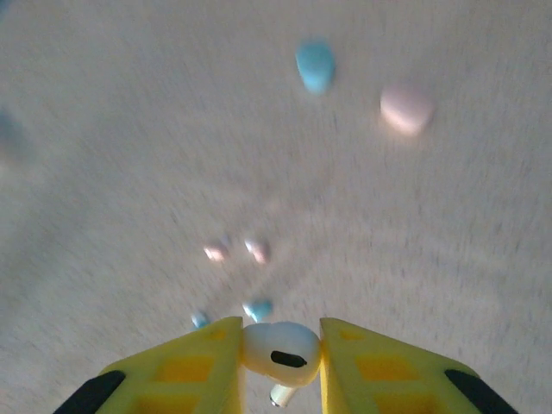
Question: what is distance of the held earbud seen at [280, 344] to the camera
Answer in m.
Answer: 0.082

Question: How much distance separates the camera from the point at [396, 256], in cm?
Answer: 33.5

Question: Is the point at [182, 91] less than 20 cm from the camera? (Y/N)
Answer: N

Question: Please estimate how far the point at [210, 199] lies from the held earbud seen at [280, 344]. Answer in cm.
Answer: 31.9

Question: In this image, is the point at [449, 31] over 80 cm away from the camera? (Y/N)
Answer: N

